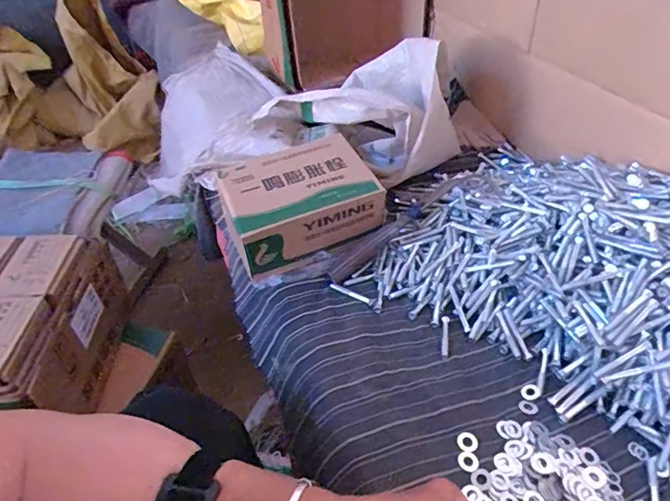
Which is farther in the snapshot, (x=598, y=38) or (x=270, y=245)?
(x=598, y=38)

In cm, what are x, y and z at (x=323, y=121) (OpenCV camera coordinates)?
(-1.8, -20.6, 74.7)

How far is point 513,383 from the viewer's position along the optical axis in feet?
1.51

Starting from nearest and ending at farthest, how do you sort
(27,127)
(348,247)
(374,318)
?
(374,318)
(348,247)
(27,127)

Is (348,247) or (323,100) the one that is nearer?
(348,247)

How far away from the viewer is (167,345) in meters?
0.82

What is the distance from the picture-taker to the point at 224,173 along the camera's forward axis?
1.933 feet

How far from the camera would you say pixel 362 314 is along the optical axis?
519 mm

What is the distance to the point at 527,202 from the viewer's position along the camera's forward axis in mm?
574

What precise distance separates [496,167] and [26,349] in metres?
0.70

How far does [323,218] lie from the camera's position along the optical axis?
0.55 meters

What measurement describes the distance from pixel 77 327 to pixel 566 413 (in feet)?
2.04

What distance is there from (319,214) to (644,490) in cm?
39.6

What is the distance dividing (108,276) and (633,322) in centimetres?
72.1

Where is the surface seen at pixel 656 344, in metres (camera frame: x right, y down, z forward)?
(0.298, 0.087, 0.434)

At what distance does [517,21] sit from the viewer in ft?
2.54

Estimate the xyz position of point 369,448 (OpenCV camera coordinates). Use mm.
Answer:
(30, 170, 403)

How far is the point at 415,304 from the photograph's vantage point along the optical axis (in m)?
0.54

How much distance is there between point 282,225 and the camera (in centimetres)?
53.1

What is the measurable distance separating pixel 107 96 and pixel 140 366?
3.850 ft

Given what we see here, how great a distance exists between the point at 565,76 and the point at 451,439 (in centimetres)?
57.2

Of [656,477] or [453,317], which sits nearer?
[656,477]

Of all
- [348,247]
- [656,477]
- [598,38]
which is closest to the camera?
[656,477]
